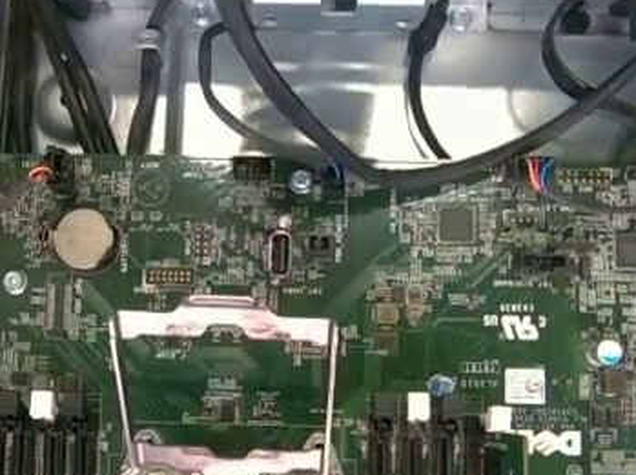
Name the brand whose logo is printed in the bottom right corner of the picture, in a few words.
Dell
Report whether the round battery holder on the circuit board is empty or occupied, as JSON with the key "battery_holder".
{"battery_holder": "occupied"}
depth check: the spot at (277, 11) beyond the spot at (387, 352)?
nope
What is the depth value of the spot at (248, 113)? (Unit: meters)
0.264 m
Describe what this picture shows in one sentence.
A green computer motherboard with a metal bracket, connectors and chips sits in a metal chassis, with black cables running along and behind its top edge.
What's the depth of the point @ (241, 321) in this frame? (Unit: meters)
0.235 m
